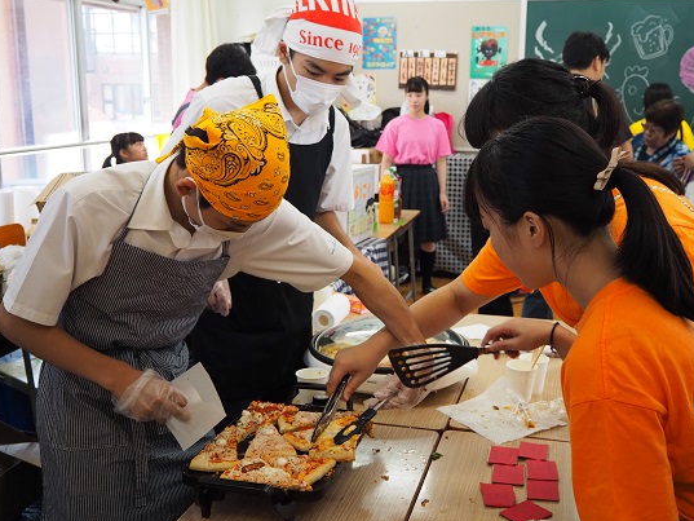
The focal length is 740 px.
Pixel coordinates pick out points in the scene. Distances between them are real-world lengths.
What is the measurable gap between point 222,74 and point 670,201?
2.69 metres

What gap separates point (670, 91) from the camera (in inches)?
219

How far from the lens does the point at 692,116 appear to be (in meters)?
6.11

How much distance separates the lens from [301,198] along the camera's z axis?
221cm

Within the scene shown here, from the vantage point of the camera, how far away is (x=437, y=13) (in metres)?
6.54

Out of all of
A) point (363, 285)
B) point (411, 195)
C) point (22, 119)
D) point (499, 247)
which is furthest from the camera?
point (411, 195)

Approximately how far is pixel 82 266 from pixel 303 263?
51 centimetres

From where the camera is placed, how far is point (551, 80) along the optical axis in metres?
1.64

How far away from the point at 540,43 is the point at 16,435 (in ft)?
17.3

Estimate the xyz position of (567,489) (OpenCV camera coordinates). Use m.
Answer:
(0.45, 0.47, 1.49)

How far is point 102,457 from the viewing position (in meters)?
1.53

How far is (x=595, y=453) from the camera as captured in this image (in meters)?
1.04

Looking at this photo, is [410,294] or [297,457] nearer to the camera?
[297,457]

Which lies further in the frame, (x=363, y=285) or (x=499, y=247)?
(x=363, y=285)

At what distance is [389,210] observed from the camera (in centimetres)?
487

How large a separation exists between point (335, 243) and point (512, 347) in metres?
0.50

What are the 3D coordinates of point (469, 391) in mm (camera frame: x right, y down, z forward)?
(334, 355, 1993)

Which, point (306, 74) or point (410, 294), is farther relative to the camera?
point (410, 294)

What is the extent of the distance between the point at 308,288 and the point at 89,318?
0.52m

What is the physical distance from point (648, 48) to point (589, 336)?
19.0 feet

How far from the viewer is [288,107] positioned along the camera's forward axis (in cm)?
221

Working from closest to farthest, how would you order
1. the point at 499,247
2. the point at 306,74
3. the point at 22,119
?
1. the point at 499,247
2. the point at 306,74
3. the point at 22,119

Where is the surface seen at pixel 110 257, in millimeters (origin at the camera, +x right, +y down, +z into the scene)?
(-465, -5, 1458)
